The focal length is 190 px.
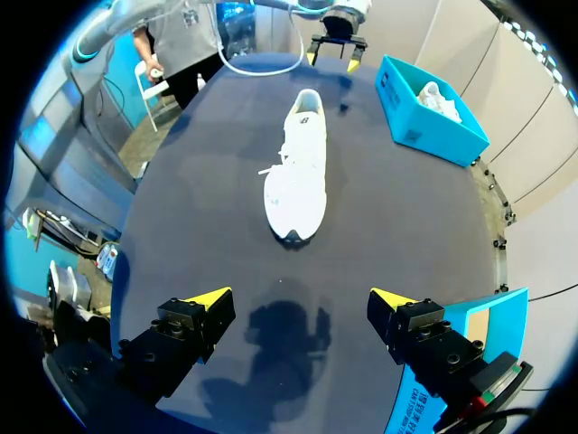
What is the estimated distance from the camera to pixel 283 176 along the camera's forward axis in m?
0.27

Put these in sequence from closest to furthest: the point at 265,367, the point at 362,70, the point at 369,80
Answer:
1. the point at 265,367
2. the point at 369,80
3. the point at 362,70

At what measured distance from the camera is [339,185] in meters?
0.37

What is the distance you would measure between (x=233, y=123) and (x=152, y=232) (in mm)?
331

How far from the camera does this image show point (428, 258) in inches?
12.75

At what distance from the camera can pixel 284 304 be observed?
0.28 metres

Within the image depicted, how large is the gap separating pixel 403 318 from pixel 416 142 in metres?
0.50

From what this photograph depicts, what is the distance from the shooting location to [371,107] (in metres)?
0.48

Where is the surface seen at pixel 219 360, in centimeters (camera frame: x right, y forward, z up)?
(-14.0, 23.9, -23.5)

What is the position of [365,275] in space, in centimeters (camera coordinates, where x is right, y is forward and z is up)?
(11.0, 30.8, -9.2)

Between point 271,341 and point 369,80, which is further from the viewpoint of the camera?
point 369,80

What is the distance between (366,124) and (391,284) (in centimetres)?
40.5

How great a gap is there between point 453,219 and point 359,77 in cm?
62.3

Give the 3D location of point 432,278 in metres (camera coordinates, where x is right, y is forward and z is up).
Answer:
(0.265, 0.308, -0.115)

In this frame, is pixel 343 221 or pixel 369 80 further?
pixel 369 80

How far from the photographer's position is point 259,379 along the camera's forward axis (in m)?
0.23

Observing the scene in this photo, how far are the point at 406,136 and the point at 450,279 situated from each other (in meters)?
0.36

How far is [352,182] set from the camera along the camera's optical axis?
37.4 cm

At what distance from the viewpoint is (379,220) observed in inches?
13.68

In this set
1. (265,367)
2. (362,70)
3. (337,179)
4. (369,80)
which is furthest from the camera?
(362,70)

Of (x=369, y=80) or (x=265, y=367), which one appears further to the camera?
(x=369, y=80)

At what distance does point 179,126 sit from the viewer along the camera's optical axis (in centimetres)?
42.2

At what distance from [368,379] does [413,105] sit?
57.3 cm
